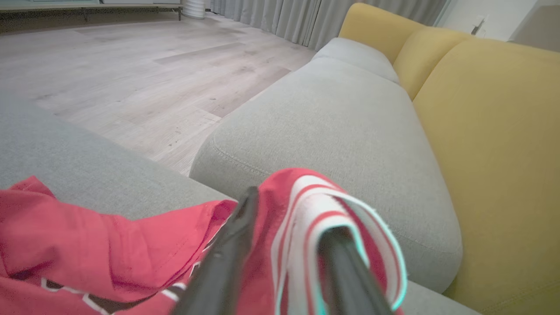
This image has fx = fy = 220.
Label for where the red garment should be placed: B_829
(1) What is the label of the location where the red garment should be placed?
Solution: Location B_829
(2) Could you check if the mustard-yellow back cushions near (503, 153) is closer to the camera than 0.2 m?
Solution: No.
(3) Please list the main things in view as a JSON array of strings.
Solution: ["sofa", "red garment", "floor", "curtains", "gripper fingers"]
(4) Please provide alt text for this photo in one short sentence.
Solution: A red garment with white striped trim lies on a grey and yellow sofa in a room with a wood-look floor.
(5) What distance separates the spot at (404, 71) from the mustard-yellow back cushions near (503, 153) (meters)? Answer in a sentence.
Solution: Measured in 3D, the distance from the spot at (404, 71) to the mustard-yellow back cushions near (503, 153) is 1.30 m.
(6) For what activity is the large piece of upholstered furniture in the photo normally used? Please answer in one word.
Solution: Sitting
